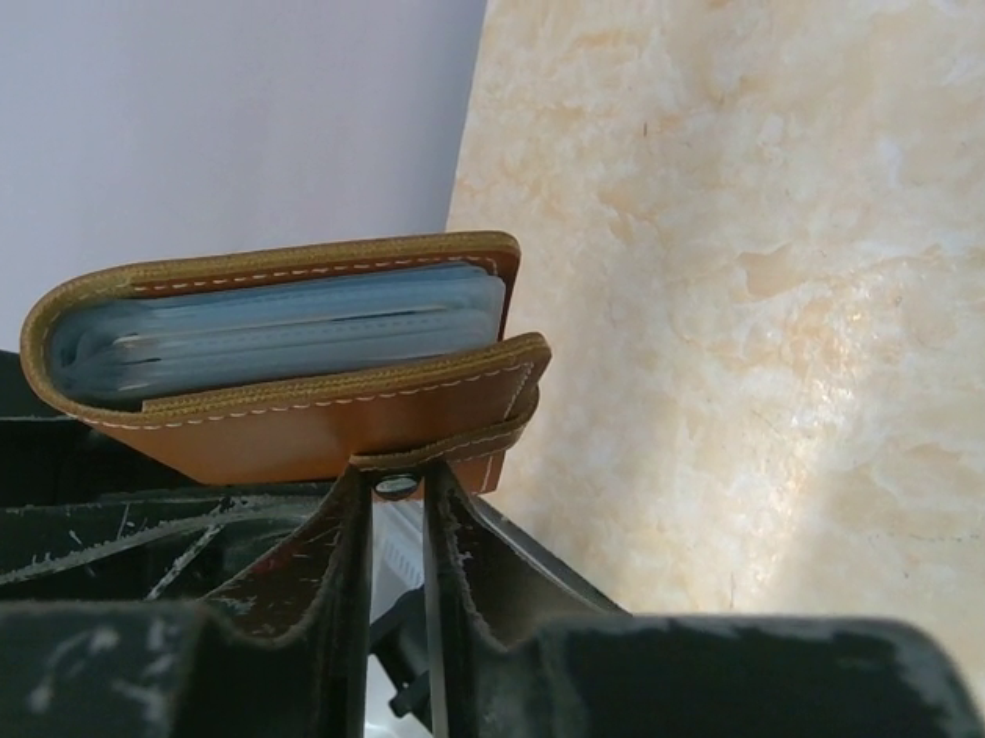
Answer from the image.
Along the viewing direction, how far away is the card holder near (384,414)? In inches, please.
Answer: Approximately 4.4 inches.
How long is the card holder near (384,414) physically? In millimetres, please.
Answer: I'd put the card holder near (384,414) at 78 millimetres.
